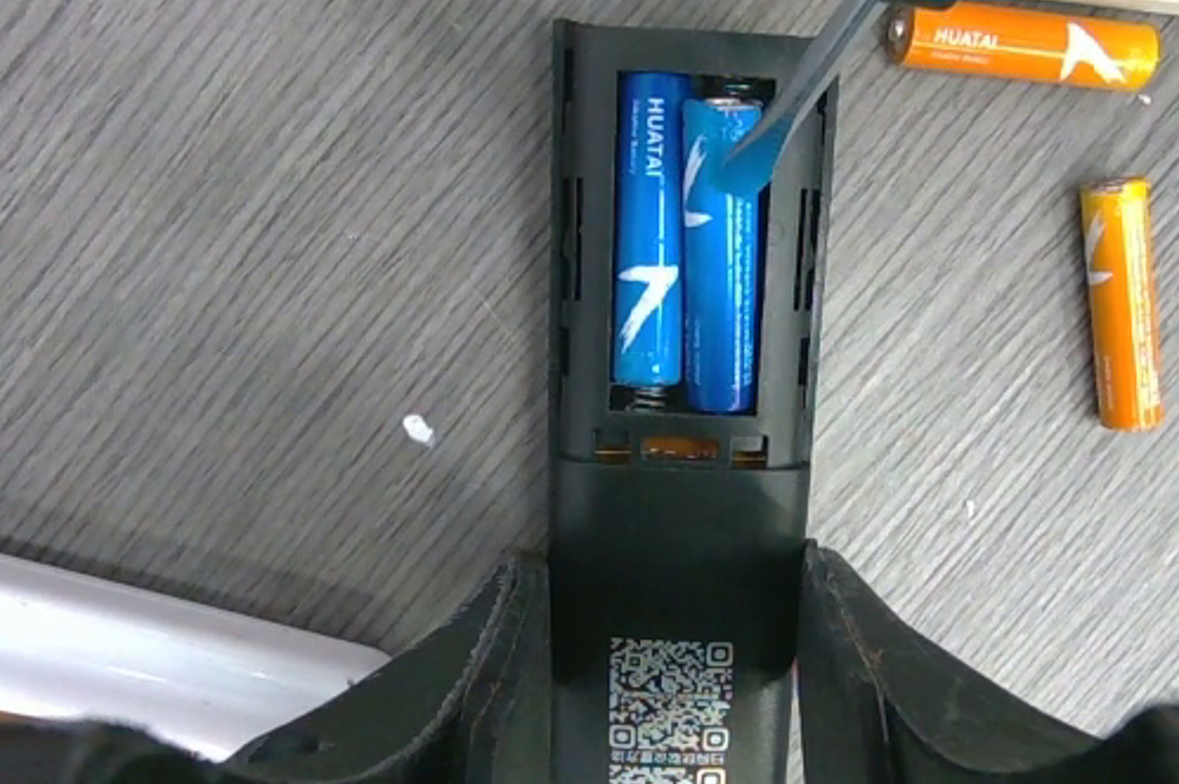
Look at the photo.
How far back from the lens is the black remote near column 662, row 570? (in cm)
13.7 centimetres
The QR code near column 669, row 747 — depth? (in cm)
14.4 centimetres
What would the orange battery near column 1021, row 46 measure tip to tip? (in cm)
4.5 centimetres
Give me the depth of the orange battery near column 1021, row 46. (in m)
0.142 metres
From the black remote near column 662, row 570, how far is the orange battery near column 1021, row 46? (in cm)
9.7 centimetres
